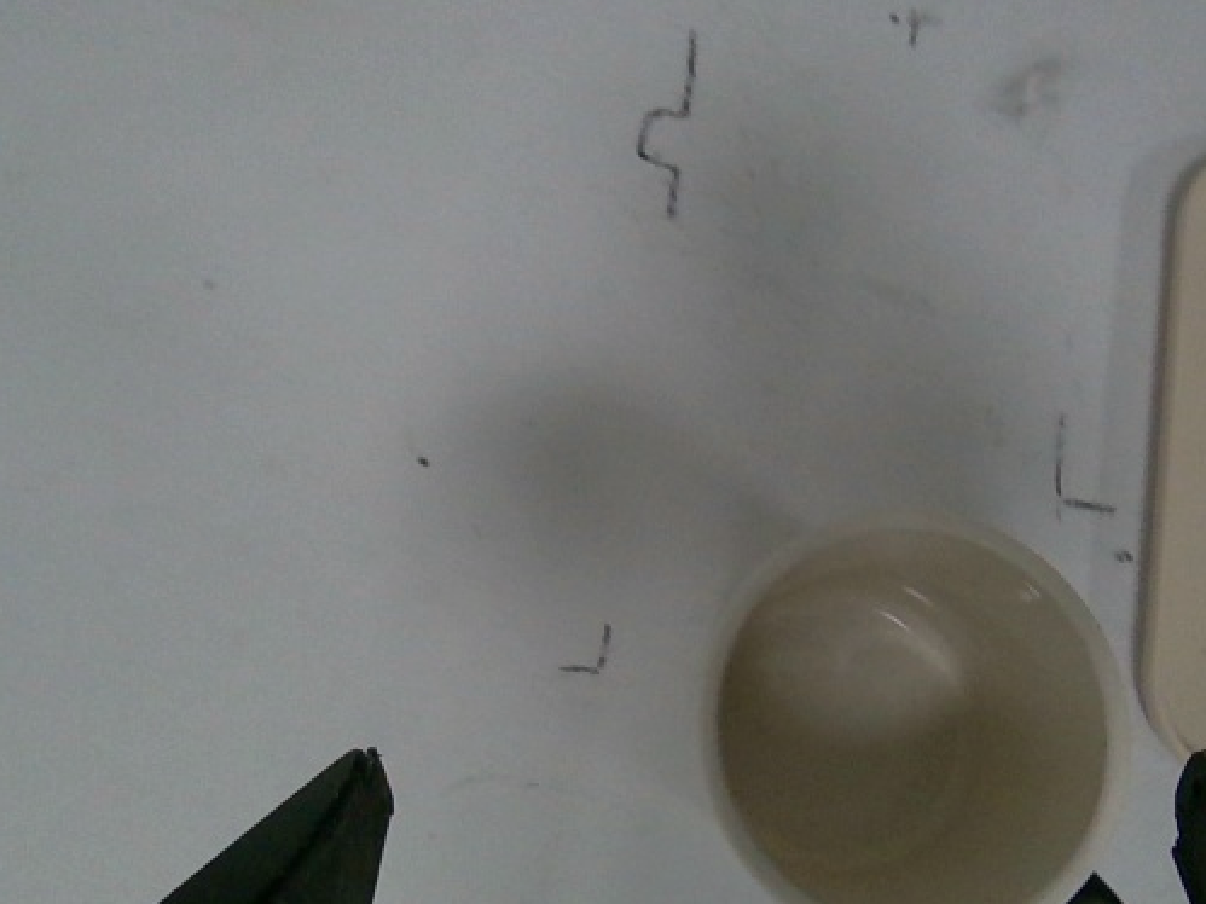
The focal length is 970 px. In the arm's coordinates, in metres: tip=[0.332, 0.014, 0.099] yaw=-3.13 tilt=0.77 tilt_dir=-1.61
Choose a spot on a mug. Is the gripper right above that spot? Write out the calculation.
Mug: at (919, 728)
Where the gripper would land: (662, 784)
Offset right in the picture ≈ 0.076 m
Offset up in the picture ≈ 0.017 m
Picture right, in the arm's axes = (cos(yaw), sin(yaw)) = (cos(-3.13), sin(-3.13)) = (-1.000, -0.012)
Picture up, in the arm's axes = (-sin(yaw), cos(yaw)) = (0.012, -1.000)
Move = offset right × picture right + offset up × picture up = 0.076 × (-1.000, -0.012) + 0.017 × (0.012, -1.000) = (-0.076, -0.018) m
New position = tip + move = (0.332, 0.014) + (-0.076, -0.018) = (0.256, -0.004) m
Distance to move = √((-0.076)² + (-0.018)²) = 0.078 m
Lined up (within 0.02 m)? 0.078 ≥ 0.02, so no
